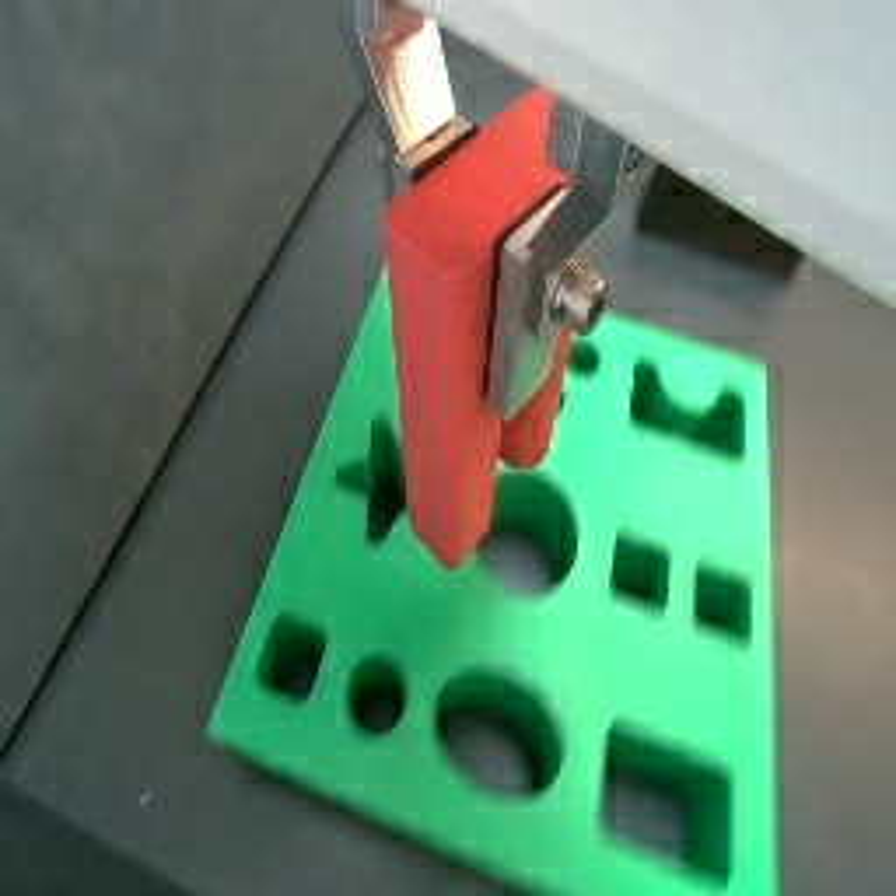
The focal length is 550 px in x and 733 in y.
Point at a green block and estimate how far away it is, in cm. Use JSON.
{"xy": [526, 666], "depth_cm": 24.2}
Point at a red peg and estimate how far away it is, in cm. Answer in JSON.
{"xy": [456, 351], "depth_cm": 12.1}
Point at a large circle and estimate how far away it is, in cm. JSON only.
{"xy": [498, 733], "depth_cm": 27.5}
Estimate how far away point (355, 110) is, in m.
0.482
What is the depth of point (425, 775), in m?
0.223
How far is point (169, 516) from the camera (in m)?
0.322
